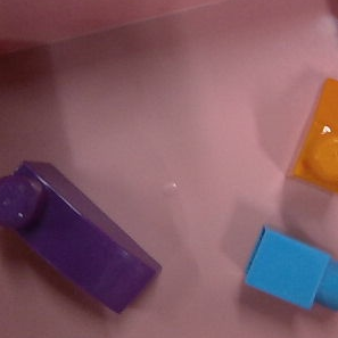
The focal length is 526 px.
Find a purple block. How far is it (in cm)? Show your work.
Position in the image: (72, 232)
Endpoints: (2, 177), (143, 289)
Size in pixels = √((143 - 2)² + (289 - 177)²) = 180 px
Physical size ≈ 9.7 cm
Distance = focal length · physical size / size in pixels = 526 · 9.7 / 180 = 28.3 cm
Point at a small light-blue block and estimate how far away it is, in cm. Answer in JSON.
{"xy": [300, 272], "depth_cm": 28.2}
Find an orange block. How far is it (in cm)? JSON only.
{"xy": [335, 135], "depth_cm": 26.8}
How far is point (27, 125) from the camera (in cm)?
32.9
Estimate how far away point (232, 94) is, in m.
0.330
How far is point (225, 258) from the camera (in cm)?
31.5
